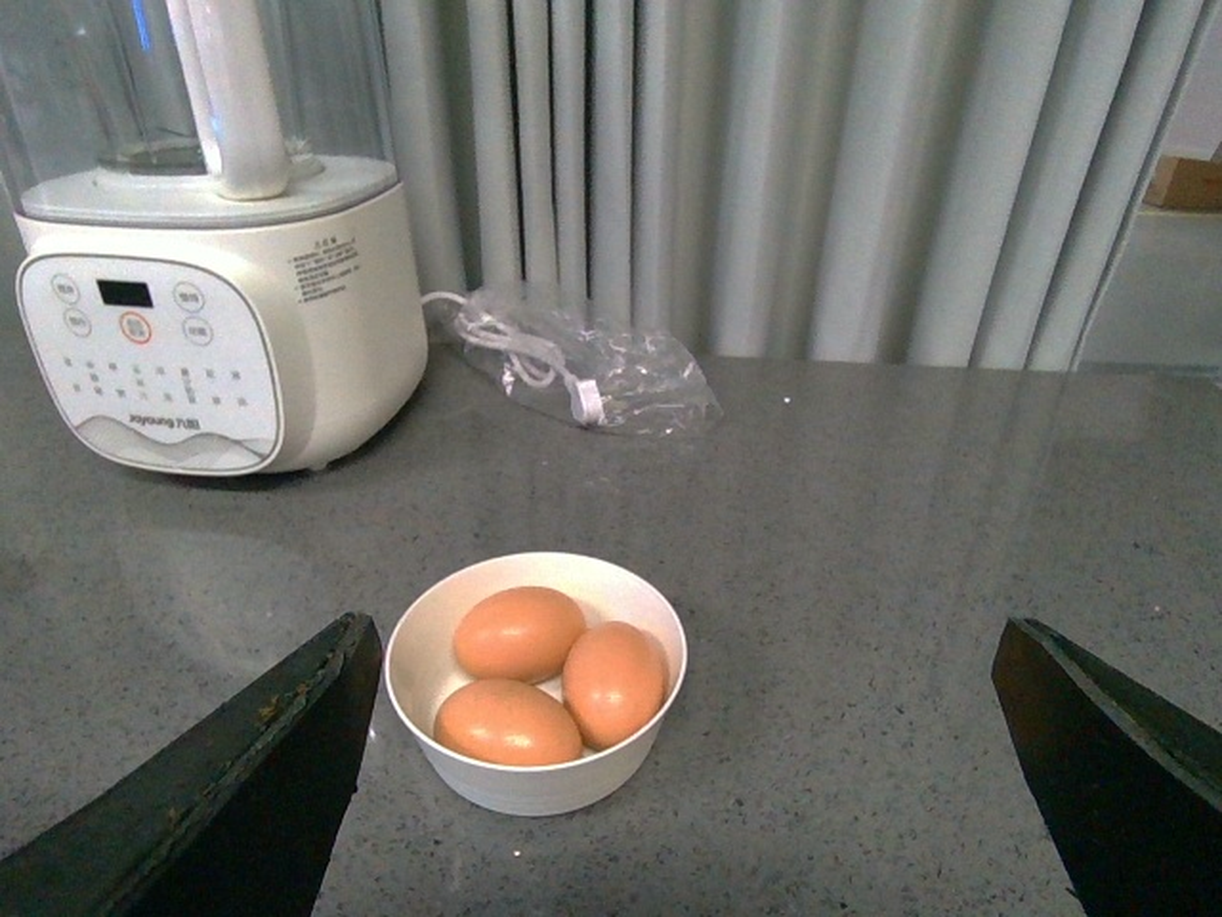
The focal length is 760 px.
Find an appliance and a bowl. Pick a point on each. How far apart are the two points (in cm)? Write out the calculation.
Appliance: pixel (218, 291), depth ≈ 40.2 cm
Bowl: pixel (422, 667), depth ≈ 32.2 cm
Offset across the image ≈ 22.1 cm
Depth offset = 40.2 − 32.2 = 8.0 cm
Total distance = √(offset across the image² + depth offset²) = √(22.1² + 8.0²) = 23.5 cm
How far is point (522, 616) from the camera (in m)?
0.329
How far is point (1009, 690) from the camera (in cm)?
9.8
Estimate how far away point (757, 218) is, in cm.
64.6
